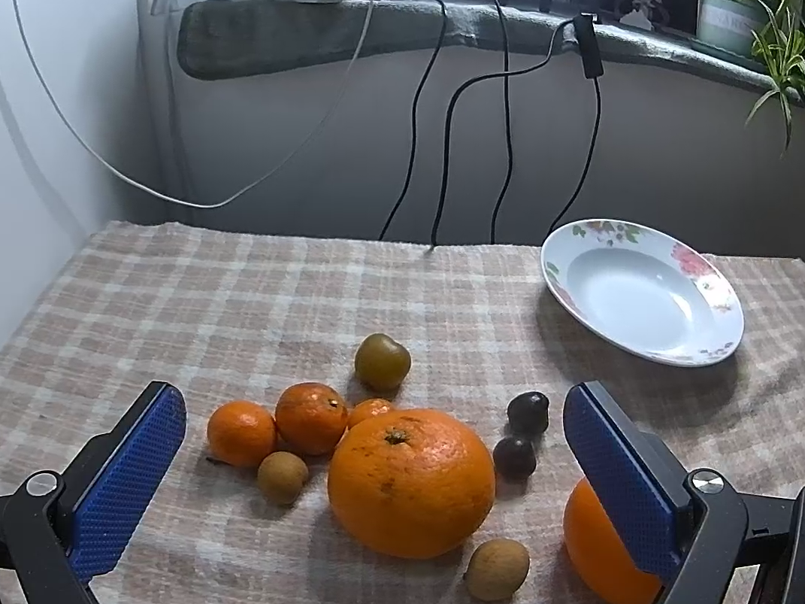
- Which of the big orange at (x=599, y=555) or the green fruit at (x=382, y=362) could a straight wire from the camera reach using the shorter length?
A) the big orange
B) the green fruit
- A
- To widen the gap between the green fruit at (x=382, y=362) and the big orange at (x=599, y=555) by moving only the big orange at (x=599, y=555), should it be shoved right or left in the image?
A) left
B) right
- B
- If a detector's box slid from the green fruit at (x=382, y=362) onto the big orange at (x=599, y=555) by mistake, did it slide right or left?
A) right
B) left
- A
